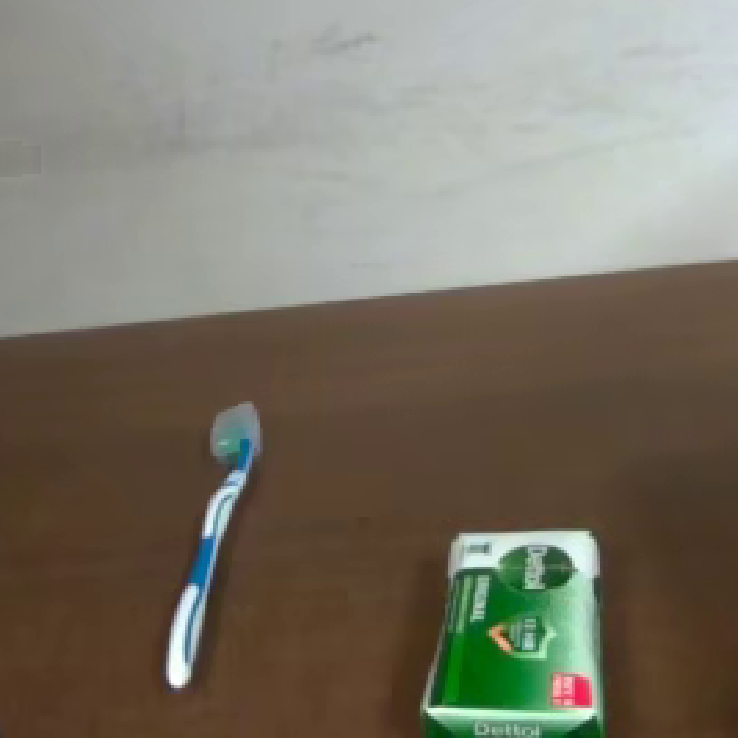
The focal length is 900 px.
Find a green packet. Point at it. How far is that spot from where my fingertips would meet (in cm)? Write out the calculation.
Where the fingertips would meet: at (430, 716), depth ≈ 9.5 cm
Green packet: at (512, 695), depth ≈ 27.9 cm
Forward = object depth − fingertip depth = 27.9 − 9.5 = 18.4 cm
Right of the fingertips ≈ 2.4 cm
Down from the fingertips ≈ 5.9 cm
Straight-line distance = √(forward² + right² + down²) = √(18.4² + 2.4² + 5.9²) = 19.5 cm
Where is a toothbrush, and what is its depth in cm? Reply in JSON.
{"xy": [236, 438], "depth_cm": 46.2}
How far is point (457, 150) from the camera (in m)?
0.579
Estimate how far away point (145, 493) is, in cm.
44.5
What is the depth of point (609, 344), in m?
0.530
